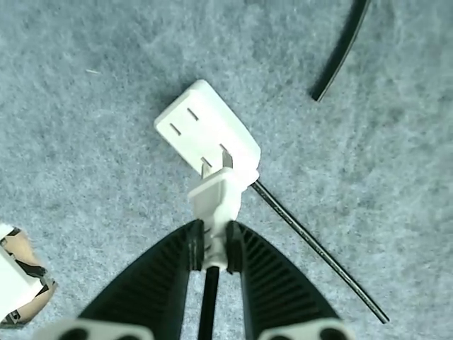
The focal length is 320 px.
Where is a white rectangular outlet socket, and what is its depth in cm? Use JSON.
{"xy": [199, 124], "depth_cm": 14.4}
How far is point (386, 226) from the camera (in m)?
0.18
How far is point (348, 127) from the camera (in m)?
0.15
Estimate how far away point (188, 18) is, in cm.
14.3
